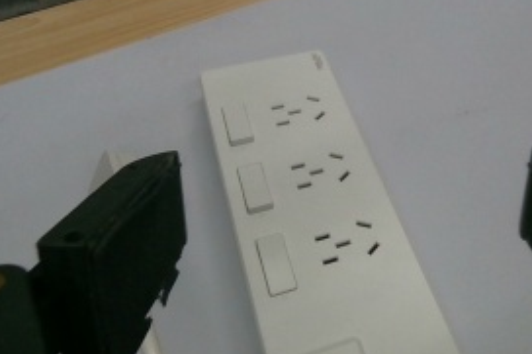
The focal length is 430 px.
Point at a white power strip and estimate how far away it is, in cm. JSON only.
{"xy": [351, 321], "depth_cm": 19.8}
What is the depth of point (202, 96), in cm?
29.6
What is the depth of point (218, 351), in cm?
21.0
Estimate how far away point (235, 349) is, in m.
0.21
